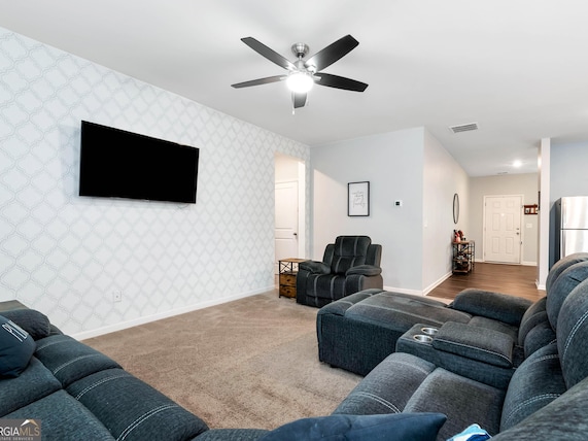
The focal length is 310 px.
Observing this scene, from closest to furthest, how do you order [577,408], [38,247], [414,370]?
[577,408]
[414,370]
[38,247]

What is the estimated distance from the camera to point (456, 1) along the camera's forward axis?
6.84 ft

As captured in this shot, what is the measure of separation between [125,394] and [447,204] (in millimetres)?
6666

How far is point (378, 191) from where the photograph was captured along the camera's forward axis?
206 inches

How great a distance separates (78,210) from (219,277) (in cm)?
188

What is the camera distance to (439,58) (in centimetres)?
280

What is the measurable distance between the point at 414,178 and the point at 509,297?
2858 millimetres

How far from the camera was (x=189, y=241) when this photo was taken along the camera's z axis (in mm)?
3978

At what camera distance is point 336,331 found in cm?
235

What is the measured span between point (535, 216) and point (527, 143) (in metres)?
3.79

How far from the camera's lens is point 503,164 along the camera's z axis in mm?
7366

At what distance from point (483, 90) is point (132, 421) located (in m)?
4.16

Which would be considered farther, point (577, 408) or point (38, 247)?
point (38, 247)

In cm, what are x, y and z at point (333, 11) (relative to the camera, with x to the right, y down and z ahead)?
(28, -150, 222)

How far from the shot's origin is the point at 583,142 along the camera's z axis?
5358 millimetres

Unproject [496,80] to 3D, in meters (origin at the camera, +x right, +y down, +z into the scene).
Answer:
(2.14, -1.47, 3.18)

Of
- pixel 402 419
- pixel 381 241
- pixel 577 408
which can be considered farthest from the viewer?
pixel 381 241

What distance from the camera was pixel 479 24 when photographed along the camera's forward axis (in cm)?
231

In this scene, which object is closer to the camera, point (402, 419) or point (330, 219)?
point (402, 419)

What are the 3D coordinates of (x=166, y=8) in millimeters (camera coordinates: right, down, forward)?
(-916, -1524, 2263)

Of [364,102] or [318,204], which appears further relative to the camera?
[318,204]

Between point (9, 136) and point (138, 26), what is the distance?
4.61ft

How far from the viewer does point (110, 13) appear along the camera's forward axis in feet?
7.69
